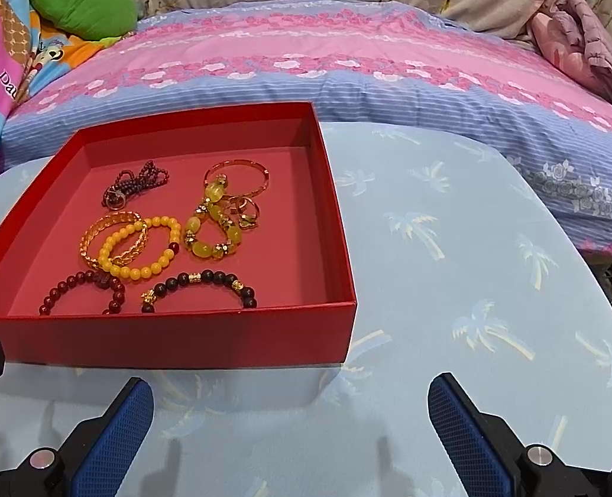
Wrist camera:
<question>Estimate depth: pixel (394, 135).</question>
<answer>Estimated at 37.8cm.</answer>
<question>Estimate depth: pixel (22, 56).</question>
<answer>Estimated at 44.9cm.</answer>
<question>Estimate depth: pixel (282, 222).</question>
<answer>Estimated at 26.5cm.</answer>
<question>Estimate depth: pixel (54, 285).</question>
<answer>Estimated at 22.0cm.</answer>
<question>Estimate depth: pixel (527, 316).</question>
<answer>Estimated at 20.4cm.</answer>
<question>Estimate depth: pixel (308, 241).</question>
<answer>Estimated at 24.9cm.</answer>
